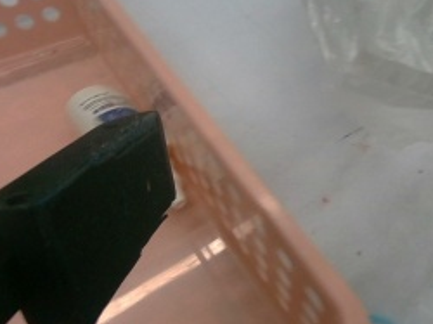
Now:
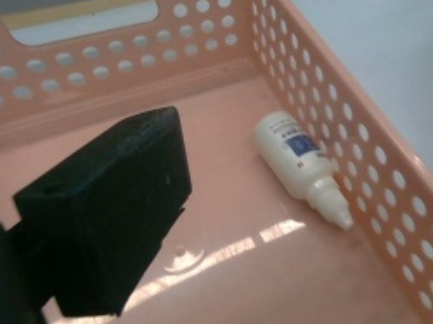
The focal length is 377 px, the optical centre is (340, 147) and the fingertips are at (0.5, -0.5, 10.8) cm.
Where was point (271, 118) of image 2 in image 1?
[81, 95]
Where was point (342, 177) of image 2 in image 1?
[174, 149]
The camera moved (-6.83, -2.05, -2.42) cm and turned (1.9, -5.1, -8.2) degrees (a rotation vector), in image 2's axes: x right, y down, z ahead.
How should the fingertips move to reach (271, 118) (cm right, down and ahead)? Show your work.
Match in image 1: (81, 95)
Lens distortion: small
With the camera's turn undone = (81, 95) rotated by (-1.9, 5.1, 8.2) degrees = (137, 78)
Shift in x = 137 - 271 = -134 px
Pixels from centre = 137 - 340 = -203 px
Depth = (focal length * move right - pixels from centre * move ahead) / shift = (377 * (-6.83) - (-203) * (-2.42)) / (-134) = (-2574.91 - 491.26) / (-134) = -3066.17 / (-134) = 22.9 cm
Right of the camera = (x - centre x) * depth / focal length = (271 - 340) * 22.9 / 377 = -4.2 cm
Down from the camera = (y - centre y) * depth / focal length = (118 - 147) * 22.9 / 377 = -1.8 cm
Offset = (right, down, depth) - fingertips = (-4.2, -1.8, 22.9) - (0.5, -0.5, 10.8) = (-4.7, -1.3, 12.1) cm
Would closing now pinch that exact spot? no
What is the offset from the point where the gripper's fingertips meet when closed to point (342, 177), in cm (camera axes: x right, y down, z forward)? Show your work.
Match in image 1: (174, 149)
Lens distortion: small
With the camera's turn undone = (174, 149) rotated by (-1.9, 5.1, 8.2) degrees = (213, 141)
Shift in x = 213 - 342 = -129 px
Pixels from centre = 213 - 340 = -127 px
Depth = (focal length * move right - pixels from centre * move ahead) / shift = (377 * (-6.83) - (-127) * (-2.42)) / (-129) = (-2574.91 - 307.34) / (-129) = -2882.25 / (-129) = 22.3 cm
Right of the camera = (x - centre x) * depth / focal length = (342 - 340) * 22.3 / 377 = 0.1 cm
Down from the camera = (y - centre y) * depth / focal length = (177 - 147) * 22.3 / 377 = 1.8 cm
Offset = (right, down, depth) - fingertips = (0.1, 1.8, 22.3) - (0.5, -0.5, 10.8) = (-0.4, 2.3, 11.5) cm
Would closing now pinch that exact spot? no
